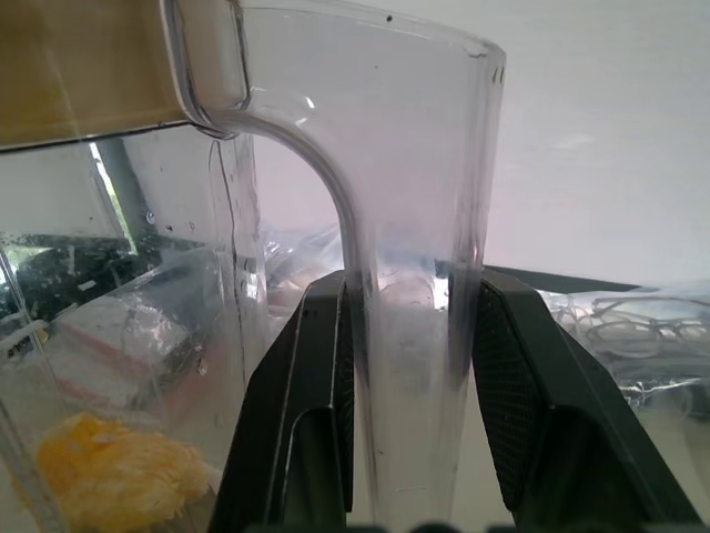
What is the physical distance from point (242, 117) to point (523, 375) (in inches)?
2.32

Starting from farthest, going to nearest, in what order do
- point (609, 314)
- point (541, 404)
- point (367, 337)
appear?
point (609, 314) → point (367, 337) → point (541, 404)

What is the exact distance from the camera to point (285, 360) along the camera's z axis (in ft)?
0.217

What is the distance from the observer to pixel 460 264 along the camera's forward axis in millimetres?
77

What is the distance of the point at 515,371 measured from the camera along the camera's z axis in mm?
66

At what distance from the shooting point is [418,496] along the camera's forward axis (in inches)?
4.17

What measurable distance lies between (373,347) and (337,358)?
19mm

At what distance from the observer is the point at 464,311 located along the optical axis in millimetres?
82

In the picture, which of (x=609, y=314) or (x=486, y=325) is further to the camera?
(x=609, y=314)

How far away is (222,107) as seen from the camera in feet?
0.228

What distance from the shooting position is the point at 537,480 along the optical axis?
6.2 cm

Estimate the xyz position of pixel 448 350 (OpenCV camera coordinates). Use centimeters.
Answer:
(1.9, 1.6, 8.6)

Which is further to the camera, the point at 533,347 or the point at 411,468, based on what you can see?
the point at 411,468

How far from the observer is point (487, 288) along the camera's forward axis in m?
0.078

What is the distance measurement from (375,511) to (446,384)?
0.041 m

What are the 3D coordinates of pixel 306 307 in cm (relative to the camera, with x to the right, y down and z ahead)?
(-0.8, 0.7, 7.5)

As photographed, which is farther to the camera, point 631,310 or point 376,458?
point 631,310

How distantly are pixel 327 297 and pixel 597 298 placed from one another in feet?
1.469

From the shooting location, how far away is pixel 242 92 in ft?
0.225

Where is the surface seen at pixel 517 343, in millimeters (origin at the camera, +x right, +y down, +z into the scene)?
(25, 11, 66)

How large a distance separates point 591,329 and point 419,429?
0.377m

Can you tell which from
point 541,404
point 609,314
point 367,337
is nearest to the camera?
point 541,404
